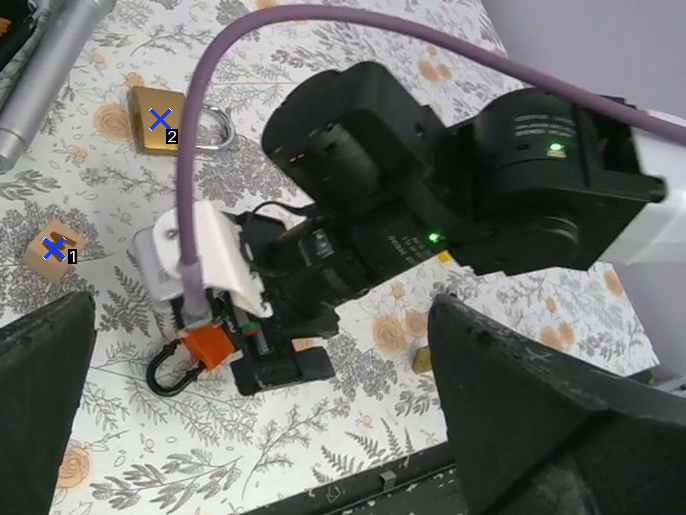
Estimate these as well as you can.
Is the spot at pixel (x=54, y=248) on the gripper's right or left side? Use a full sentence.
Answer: From the hand's current position, the spot at pixel (x=54, y=248) is to the left.
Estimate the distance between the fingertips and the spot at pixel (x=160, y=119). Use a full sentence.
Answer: The straight-line distance between the gripper tips and the spot at pixel (x=160, y=119) is 38.0 cm.
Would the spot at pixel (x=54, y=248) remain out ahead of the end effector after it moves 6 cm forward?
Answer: yes
